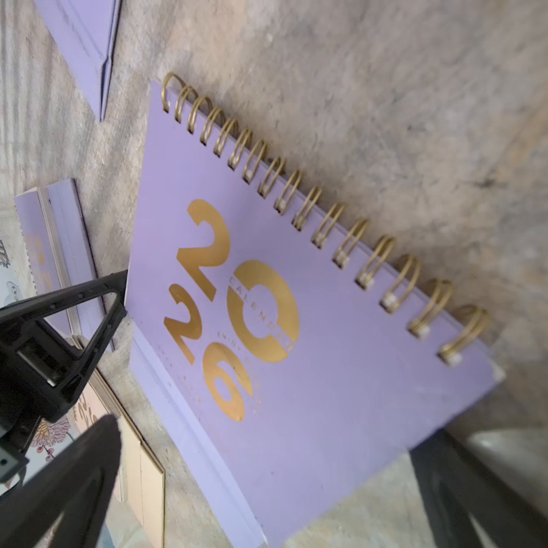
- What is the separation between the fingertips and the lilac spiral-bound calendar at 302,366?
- 2.2 centimeters
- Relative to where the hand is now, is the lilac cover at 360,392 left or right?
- right
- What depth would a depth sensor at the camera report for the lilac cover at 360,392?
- 9.1 centimeters
